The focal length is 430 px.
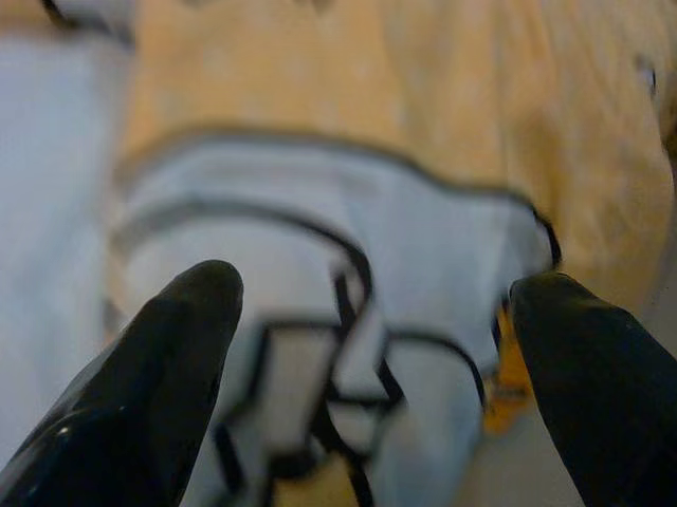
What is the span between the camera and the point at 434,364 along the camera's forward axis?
0.575 feet

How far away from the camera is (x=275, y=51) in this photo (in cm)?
17.0

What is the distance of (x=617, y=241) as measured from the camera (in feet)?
0.894

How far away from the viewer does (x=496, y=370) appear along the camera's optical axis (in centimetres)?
21.2

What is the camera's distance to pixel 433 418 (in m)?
0.173

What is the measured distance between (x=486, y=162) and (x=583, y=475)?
0.524 ft

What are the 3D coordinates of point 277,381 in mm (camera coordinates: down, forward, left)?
(40, 135, 21)

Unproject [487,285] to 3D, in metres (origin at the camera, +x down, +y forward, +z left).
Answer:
(0.015, 0.203, -0.067)

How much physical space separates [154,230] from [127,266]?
0.55 inches

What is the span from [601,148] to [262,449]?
23.9 centimetres

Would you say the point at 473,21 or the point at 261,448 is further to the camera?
the point at 473,21

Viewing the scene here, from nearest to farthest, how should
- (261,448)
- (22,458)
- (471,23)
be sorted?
(22,458), (261,448), (471,23)

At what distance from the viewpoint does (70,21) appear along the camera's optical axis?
222 mm

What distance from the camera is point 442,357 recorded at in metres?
0.179

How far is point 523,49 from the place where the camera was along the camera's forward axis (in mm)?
219

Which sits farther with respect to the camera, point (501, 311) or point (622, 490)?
point (501, 311)

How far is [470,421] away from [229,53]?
0.186 m

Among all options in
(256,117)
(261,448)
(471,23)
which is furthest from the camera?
(471,23)

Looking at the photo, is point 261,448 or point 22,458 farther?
point 261,448

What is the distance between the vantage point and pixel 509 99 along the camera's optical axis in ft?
0.710

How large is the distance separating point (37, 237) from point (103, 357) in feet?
0.351

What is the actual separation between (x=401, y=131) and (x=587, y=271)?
164mm

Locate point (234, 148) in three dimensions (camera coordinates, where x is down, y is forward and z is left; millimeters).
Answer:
(-38, 153, 39)
